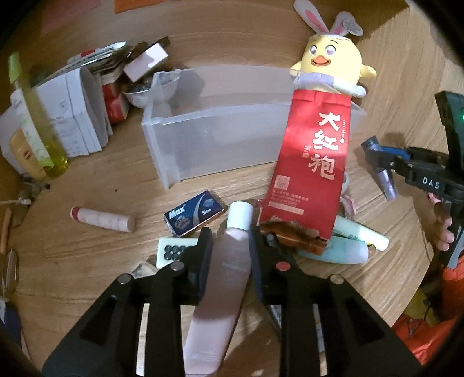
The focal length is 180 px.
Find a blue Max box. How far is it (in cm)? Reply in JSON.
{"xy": [202, 208], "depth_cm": 15.4}
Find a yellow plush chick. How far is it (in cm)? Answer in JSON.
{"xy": [332, 55], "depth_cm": 24.5}
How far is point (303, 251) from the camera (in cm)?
12.7
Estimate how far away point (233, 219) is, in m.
0.128
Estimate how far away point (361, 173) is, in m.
0.204
